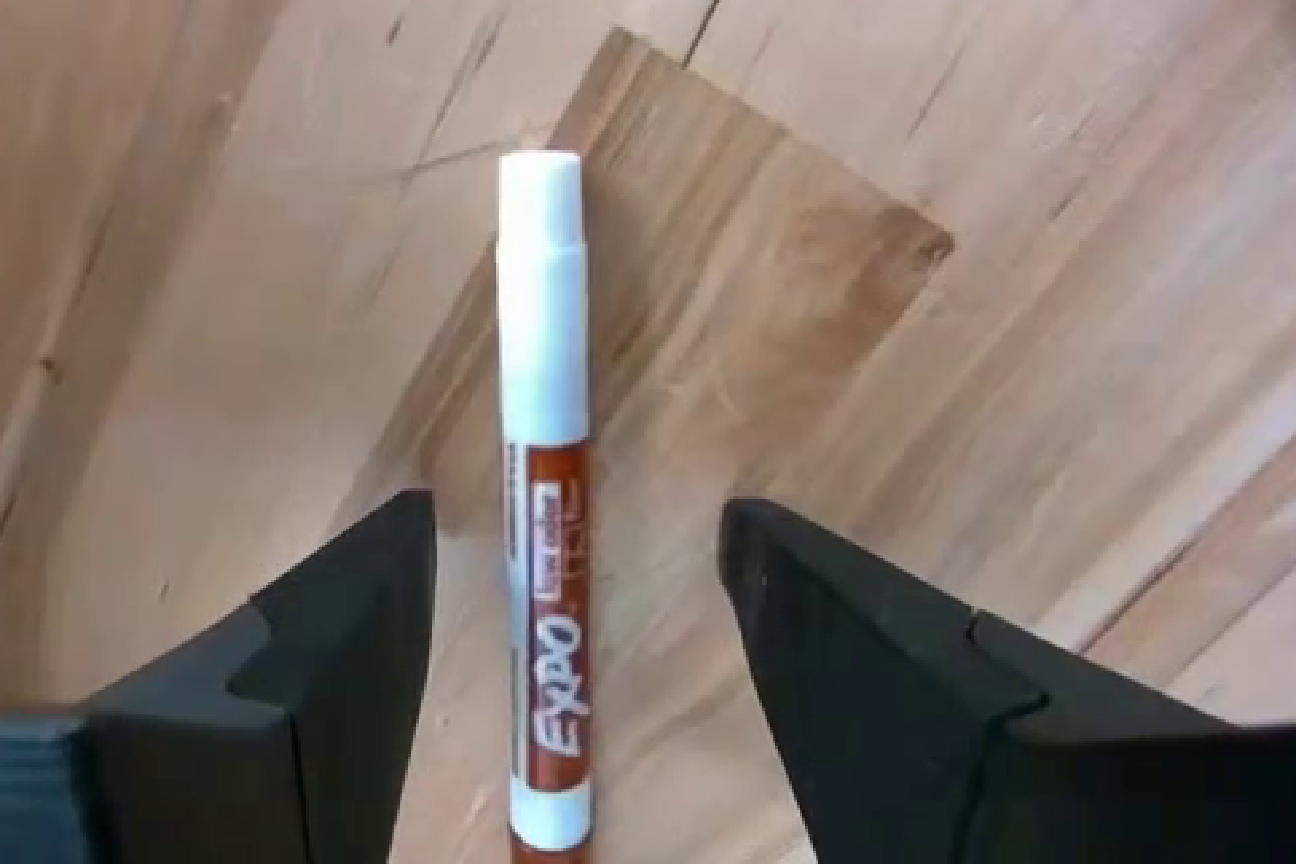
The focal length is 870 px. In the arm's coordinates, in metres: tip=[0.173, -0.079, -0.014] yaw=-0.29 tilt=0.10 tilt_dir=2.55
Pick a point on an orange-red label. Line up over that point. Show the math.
Orange-red label: at (559, 597)
Where the gripper would land: (604, 543)
Error right in the image ≈ -0.005 m
Error up in the image ≈ -0.003 m
Image right, in the arm's axes = (cos(yaw), sin(yaw)) = (cos(-0.29), sin(-0.29)) = (0.958, -0.286)
Image up, in the arm's axes = (-sin(yaw), cos(yaw)) = (0.286, 0.958)
Move = error right × image right + error up × image up = -0.005 × (0.958, -0.286) + (-0.003) × (0.286, 0.958) = (-0.006, -0.001) m
Target = tip + move = (0.173, -0.079) + (-0.006, -0.001) = (0.167, -0.080) m
Length of the move = √((-0.006)² + (-0.001)²) = 0.006 m
Lined up already (within 0.02 m)? 0.006 < 0.02, so yes
